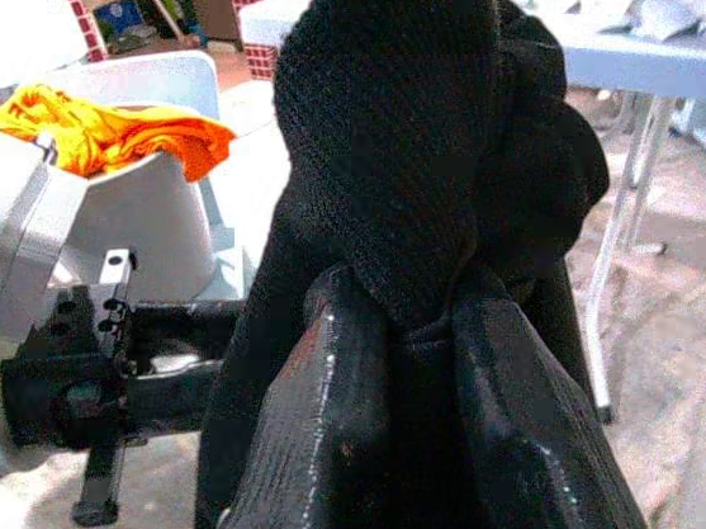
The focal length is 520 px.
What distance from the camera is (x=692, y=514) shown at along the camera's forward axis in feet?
2.680

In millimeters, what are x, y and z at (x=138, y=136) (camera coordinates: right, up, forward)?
(-332, 199, 812)

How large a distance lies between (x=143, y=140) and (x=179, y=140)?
0.174ft

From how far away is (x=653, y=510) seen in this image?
828 mm

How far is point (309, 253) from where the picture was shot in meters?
0.086

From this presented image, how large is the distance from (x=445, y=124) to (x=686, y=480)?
3.412ft

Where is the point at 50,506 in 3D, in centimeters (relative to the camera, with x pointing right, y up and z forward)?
(-57.1, -45.7, 98.3)

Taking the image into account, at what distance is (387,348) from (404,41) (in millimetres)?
41

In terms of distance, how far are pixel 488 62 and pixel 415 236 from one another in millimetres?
27

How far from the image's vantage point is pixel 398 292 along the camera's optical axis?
7.4cm

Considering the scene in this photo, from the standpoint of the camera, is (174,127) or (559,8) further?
(174,127)

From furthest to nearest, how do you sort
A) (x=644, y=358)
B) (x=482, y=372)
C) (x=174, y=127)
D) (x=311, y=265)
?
1. (x=644, y=358)
2. (x=174, y=127)
3. (x=311, y=265)
4. (x=482, y=372)

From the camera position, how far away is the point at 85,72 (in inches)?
38.18

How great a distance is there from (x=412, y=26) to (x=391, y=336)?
4.2 centimetres

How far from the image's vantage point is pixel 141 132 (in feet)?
2.683

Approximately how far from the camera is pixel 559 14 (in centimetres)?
60.4

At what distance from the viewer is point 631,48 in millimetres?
500

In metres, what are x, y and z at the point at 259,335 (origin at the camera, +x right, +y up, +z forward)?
(-0.019, -0.014, 0.105)

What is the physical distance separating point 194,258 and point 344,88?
0.931m

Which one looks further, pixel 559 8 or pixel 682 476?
pixel 682 476

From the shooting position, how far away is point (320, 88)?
0.070m

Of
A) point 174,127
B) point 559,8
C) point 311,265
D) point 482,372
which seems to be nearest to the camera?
point 482,372
